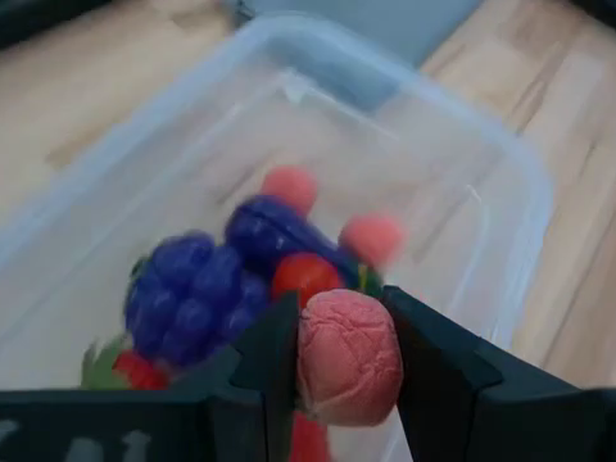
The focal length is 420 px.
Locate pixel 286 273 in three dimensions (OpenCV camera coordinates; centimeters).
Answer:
(-0.8, 1.6, 15.3)

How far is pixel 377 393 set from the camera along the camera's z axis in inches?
3.28

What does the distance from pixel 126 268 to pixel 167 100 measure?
0.090 metres

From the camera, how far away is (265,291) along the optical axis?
5.89 inches

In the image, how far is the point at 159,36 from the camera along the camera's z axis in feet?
0.833

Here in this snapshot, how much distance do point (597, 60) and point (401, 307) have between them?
36.8 cm

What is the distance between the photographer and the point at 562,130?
294 millimetres

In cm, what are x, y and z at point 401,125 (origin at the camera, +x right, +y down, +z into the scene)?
(5.8, -6.6, 26.3)

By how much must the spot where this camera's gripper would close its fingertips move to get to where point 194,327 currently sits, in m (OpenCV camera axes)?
(-0.045, 0.011, 0.023)

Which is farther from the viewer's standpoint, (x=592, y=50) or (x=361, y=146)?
(x=592, y=50)

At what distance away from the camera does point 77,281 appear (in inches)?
6.98

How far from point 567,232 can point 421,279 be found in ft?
0.349

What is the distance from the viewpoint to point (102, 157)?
0.113 meters

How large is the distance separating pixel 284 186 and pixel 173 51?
127 millimetres

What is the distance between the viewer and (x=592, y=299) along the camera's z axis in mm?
231

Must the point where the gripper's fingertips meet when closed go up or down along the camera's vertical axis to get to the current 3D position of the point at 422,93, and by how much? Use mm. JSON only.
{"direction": "up", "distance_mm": 71}

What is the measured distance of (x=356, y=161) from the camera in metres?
0.241

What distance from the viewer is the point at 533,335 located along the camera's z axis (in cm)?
21.3

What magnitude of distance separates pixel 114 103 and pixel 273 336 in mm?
199

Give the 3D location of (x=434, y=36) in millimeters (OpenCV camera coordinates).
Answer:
(90, -139, 299)

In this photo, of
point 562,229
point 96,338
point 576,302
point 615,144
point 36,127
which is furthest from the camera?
point 615,144

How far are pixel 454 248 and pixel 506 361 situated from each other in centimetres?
16.8

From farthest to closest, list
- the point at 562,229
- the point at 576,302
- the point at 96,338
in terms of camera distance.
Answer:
the point at 562,229
the point at 576,302
the point at 96,338

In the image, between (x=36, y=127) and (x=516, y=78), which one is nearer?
(x=36, y=127)

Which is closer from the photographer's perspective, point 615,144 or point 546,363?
point 546,363

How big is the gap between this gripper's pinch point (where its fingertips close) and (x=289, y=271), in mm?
46

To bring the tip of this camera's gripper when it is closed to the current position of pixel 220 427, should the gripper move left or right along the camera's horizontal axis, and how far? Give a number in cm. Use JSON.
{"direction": "left", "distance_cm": 1.6}
